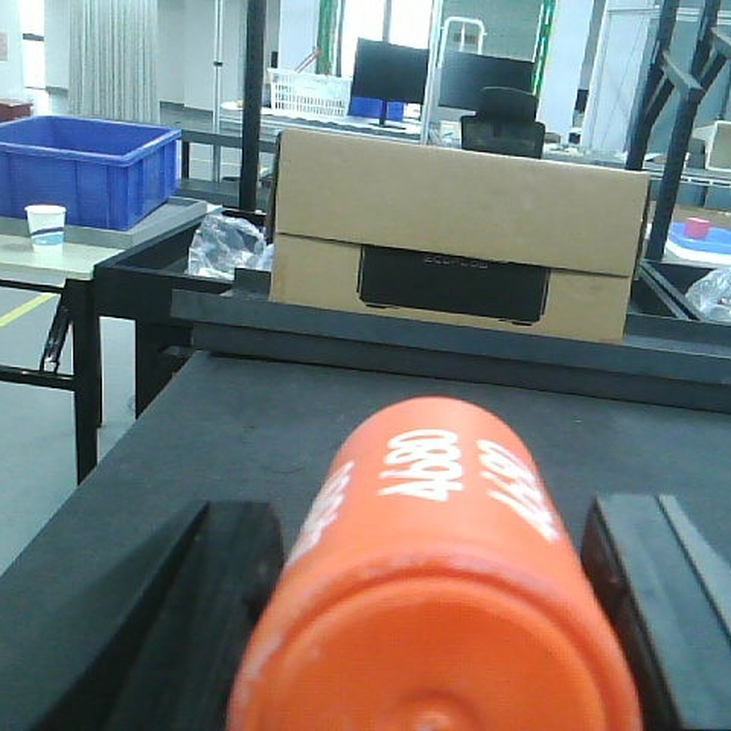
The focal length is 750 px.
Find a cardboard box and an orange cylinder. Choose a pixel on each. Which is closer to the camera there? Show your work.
Cardboard box: pixel (398, 229), depth ~ 92.6 cm
Orange cylinder: pixel (434, 608), depth ~ 8.5 cm
Comparison: 8.5 < 92.6
Closer: orange cylinder
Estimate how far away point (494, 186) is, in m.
0.917
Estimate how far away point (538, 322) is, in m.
0.965
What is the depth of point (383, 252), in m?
0.939
